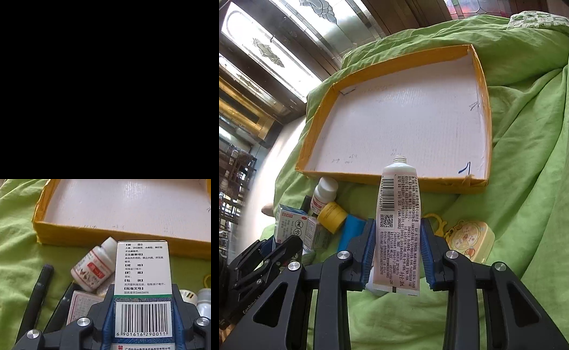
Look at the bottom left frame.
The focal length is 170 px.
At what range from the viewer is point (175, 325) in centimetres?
8.4

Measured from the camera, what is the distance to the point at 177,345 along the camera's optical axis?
76 millimetres

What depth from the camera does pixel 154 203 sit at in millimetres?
281

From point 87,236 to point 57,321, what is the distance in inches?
4.01

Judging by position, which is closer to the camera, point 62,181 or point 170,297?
point 170,297

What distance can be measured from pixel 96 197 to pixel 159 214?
0.355ft

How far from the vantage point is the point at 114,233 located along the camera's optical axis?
0.195 meters

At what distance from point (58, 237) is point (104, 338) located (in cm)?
15.6

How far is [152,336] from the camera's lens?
0.086m

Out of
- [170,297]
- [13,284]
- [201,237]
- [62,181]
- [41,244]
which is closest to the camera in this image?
[170,297]

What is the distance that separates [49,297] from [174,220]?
222 millimetres

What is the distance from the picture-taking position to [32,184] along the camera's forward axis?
261 mm

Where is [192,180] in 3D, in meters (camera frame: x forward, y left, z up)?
(0.330, -0.196, 0.196)

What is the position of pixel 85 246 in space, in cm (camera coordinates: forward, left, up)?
(22.0, 2.6, 2.2)

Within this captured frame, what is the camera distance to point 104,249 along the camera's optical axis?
18.3 centimetres

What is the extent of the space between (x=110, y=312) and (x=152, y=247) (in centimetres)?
4.9

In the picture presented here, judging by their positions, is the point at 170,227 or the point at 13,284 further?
the point at 170,227

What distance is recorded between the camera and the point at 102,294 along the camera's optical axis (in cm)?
17.9

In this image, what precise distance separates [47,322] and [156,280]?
5.29 inches

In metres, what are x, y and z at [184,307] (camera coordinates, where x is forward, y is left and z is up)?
(0.087, -0.042, -0.025)

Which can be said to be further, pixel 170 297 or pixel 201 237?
pixel 201 237

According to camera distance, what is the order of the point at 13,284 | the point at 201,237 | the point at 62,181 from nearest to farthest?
1. the point at 13,284
2. the point at 201,237
3. the point at 62,181

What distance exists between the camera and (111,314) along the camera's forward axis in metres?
0.094
